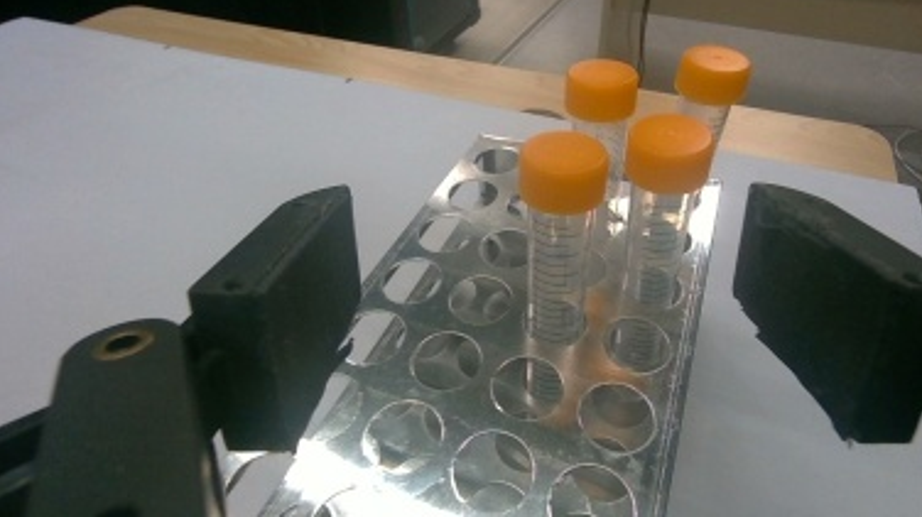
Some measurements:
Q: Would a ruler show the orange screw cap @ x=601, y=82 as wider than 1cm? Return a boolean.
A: True
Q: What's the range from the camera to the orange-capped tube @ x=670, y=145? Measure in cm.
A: 12.6cm
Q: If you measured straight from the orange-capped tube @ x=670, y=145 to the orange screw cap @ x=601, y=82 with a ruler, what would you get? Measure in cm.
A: 3.3cm
